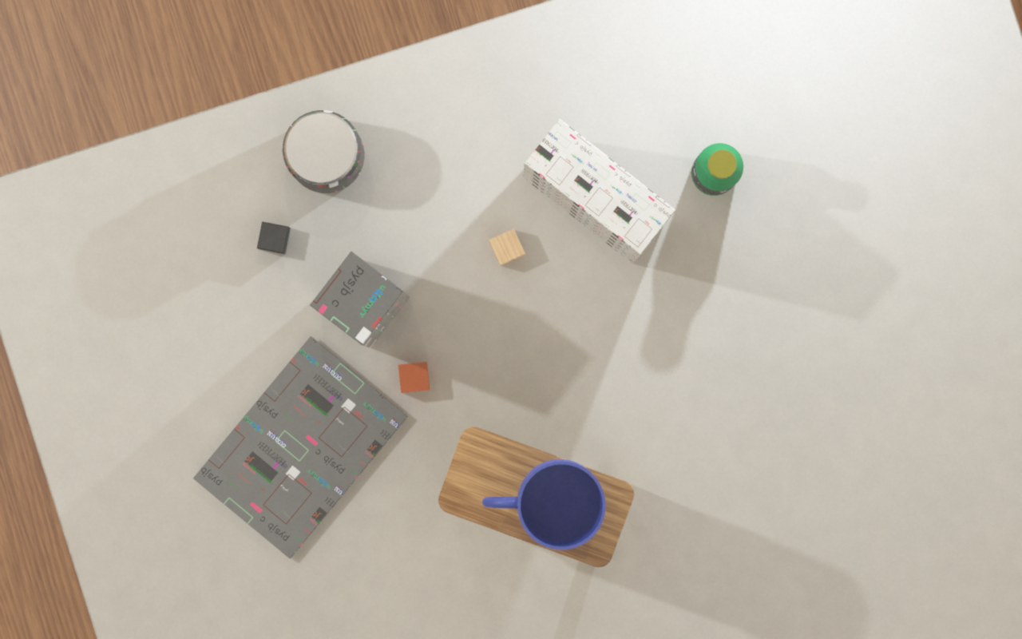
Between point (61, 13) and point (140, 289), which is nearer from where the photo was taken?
point (140, 289)

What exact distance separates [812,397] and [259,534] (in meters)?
0.630

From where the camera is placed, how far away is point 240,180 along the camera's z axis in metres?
3.557

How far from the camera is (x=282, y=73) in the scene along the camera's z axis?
4289mm

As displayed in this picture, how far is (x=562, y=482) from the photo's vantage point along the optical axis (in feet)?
11.130

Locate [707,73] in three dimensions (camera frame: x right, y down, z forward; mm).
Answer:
(218, -273, 3560)

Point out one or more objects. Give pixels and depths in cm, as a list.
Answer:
- mug (557,504): 339.2 cm
- box (359,300): 333.6 cm

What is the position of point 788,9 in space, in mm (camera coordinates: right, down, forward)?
(308, -343, 3562)

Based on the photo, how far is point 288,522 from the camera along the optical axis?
11.598 ft

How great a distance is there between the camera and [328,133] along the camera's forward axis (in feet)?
11.315

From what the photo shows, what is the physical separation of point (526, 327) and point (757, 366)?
259mm

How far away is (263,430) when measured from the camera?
11.605 ft

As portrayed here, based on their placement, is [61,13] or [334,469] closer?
[334,469]

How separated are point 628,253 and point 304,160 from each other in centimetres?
36.2

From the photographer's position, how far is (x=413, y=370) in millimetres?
3521

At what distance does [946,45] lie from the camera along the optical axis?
3.561 m

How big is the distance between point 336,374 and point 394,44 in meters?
0.865
